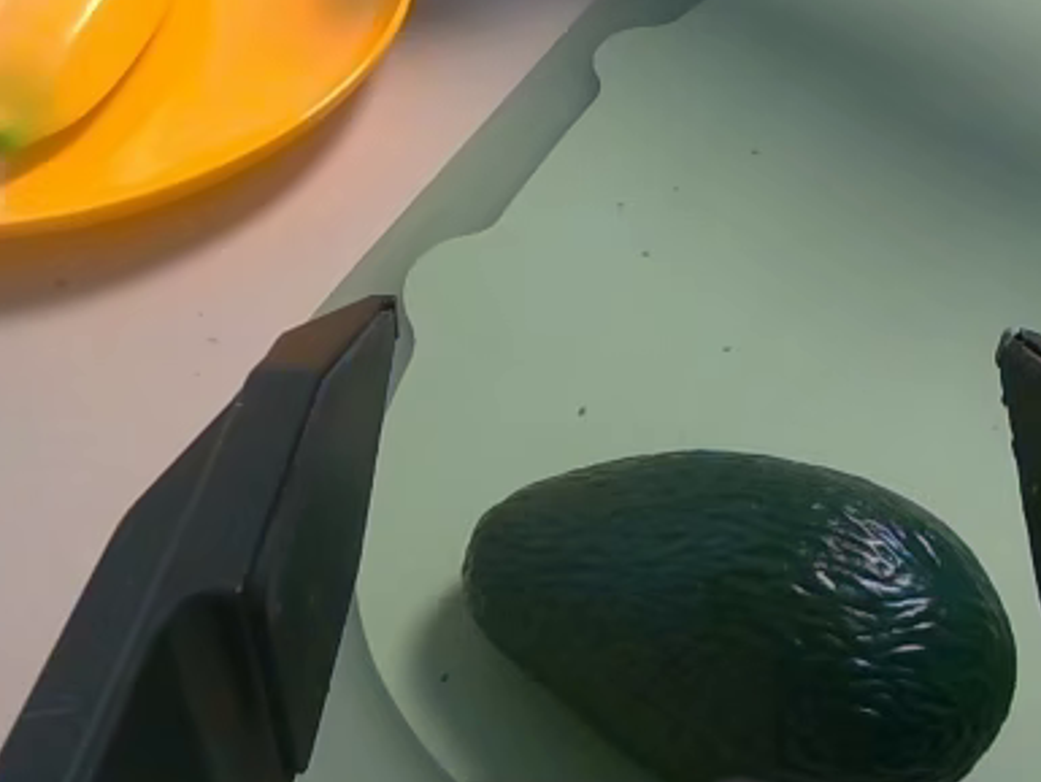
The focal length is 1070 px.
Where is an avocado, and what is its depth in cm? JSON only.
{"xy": [747, 615], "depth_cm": 15.6}
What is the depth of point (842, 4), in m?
0.355
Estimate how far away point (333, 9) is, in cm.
32.8
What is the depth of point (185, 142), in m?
0.293
